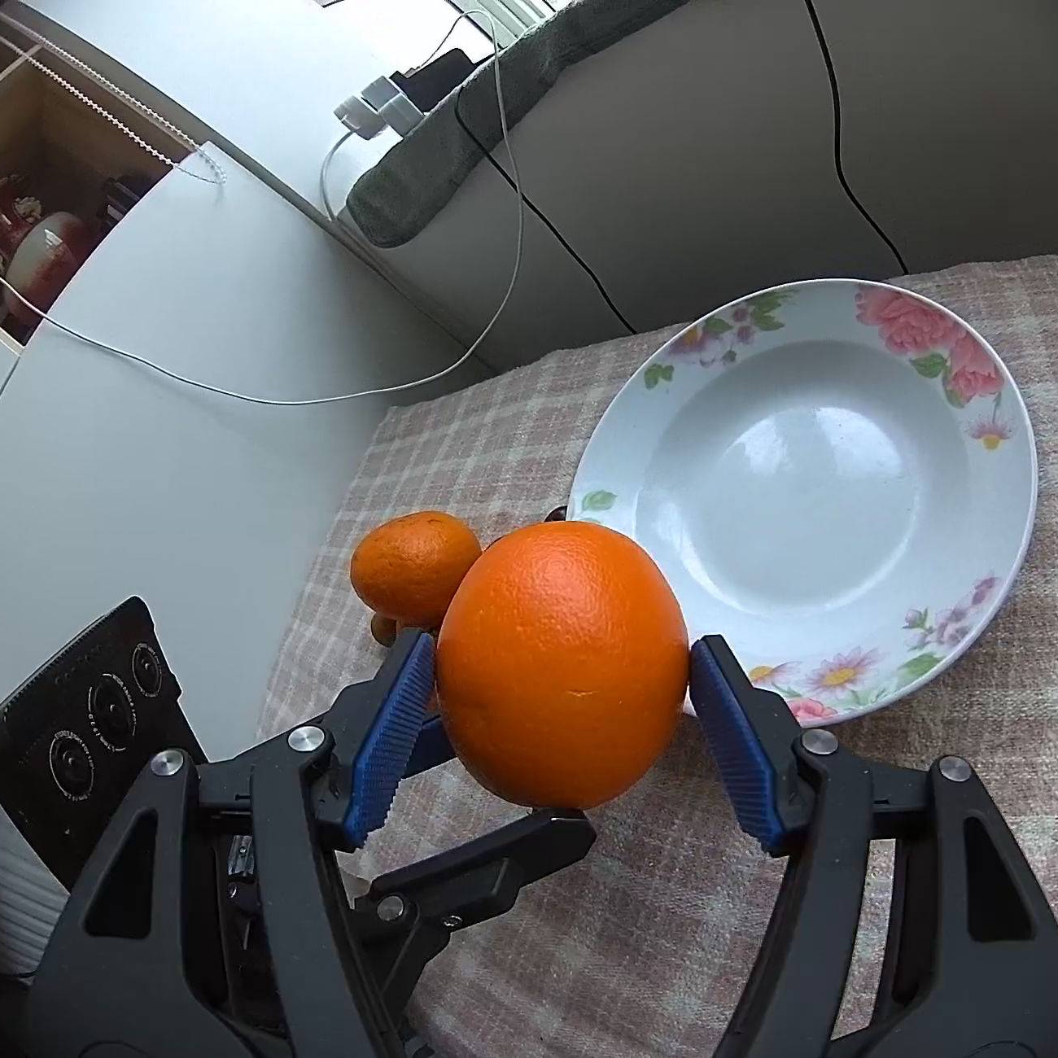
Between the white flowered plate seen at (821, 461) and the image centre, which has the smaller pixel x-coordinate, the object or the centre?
the centre
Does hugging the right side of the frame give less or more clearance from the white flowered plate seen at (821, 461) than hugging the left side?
less
